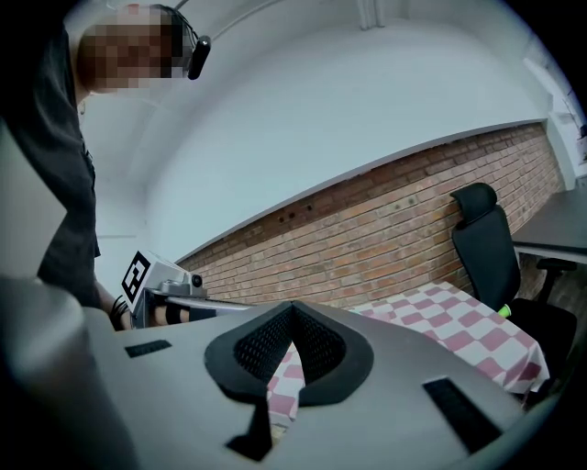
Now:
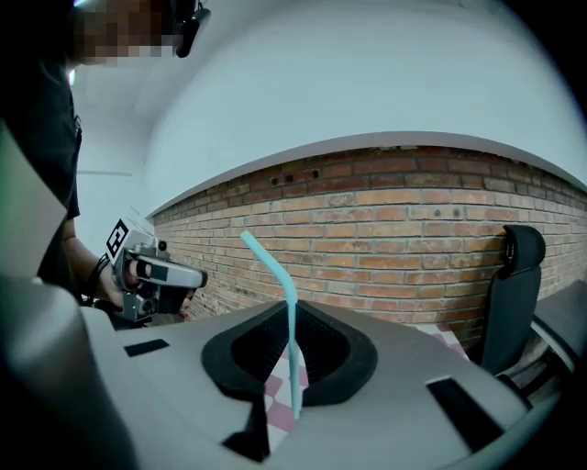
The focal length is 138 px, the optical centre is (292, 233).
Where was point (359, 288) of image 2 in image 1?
[363, 275]
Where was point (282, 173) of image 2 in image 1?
[285, 212]
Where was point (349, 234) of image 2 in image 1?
[344, 241]
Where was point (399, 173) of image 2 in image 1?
[363, 192]
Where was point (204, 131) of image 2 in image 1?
[214, 192]
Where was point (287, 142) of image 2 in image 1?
[287, 193]
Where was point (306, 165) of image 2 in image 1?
[301, 203]
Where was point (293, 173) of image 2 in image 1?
[294, 211]
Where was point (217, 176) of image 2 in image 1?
[237, 225]
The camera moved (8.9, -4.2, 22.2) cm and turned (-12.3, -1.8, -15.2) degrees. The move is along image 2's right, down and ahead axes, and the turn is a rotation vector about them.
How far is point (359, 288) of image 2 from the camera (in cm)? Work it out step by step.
Same point in image 1: (363, 275)
Lens distortion: too large to triangulate
Depth ≈ 49.8 cm
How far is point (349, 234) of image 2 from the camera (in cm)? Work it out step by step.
Same point in image 1: (344, 241)
Lens distortion: small
Without the rotation = (344, 241) rotated by (12.3, 1.8, 15.2) degrees = (349, 226)
Shift in y = 226 − 234 = -8 px, too small to triangulate
Depth ≈ 49.8 cm
